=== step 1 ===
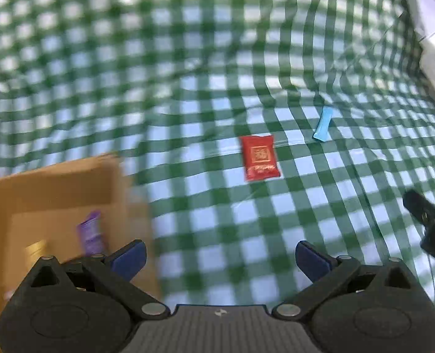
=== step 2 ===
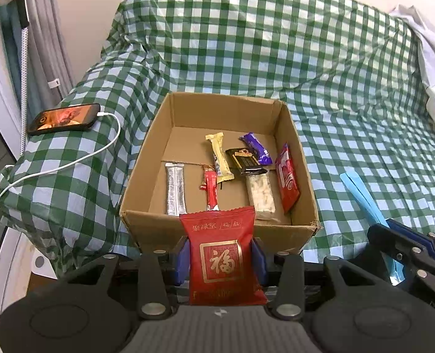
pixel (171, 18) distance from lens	24.6 in
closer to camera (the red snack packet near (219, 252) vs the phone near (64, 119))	The red snack packet
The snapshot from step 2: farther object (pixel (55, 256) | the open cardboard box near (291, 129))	The open cardboard box near (291, 129)
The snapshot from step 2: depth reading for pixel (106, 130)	16.6 in
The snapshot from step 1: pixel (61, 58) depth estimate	14.0 in
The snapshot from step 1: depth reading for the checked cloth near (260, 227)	12.8 in
